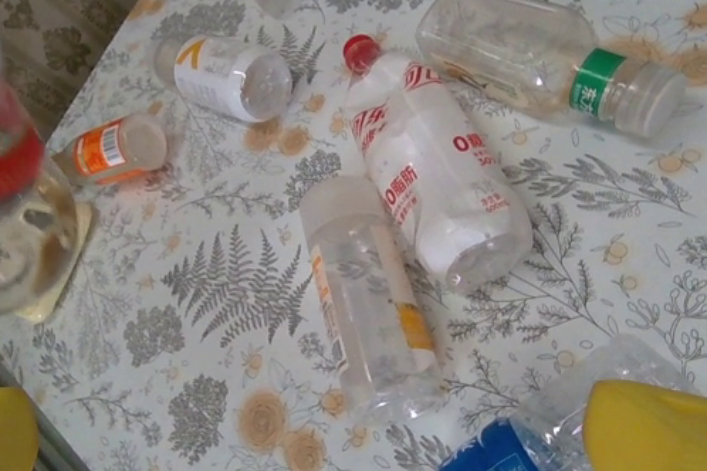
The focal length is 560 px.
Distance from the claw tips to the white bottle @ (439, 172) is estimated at 26.9 centimetres.
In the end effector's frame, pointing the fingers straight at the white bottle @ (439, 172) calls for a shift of 8.5 centimetres to the right and 5.7 centimetres down.
